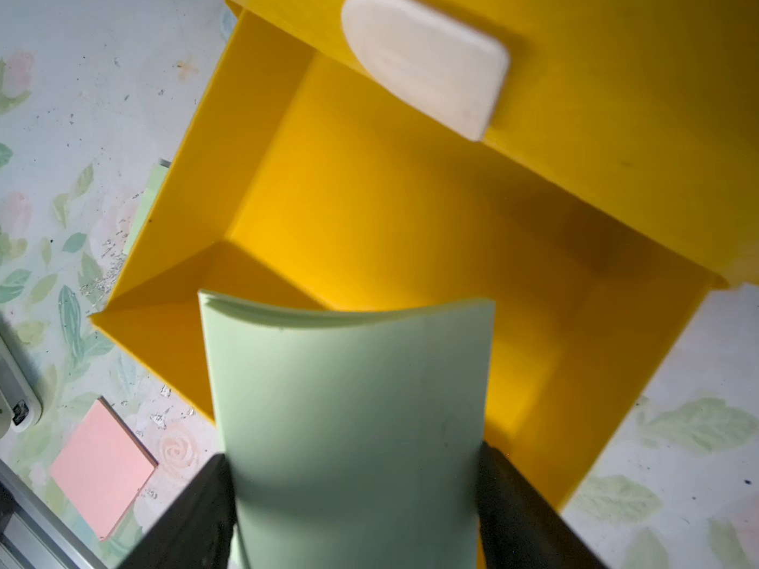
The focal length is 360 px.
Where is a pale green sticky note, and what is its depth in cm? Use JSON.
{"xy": [349, 396], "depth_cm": 7.1}
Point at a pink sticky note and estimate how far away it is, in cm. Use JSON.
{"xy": [104, 466], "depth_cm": 30.7}
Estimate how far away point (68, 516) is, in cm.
31.5
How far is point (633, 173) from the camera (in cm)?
7.8
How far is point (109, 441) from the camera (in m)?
0.308
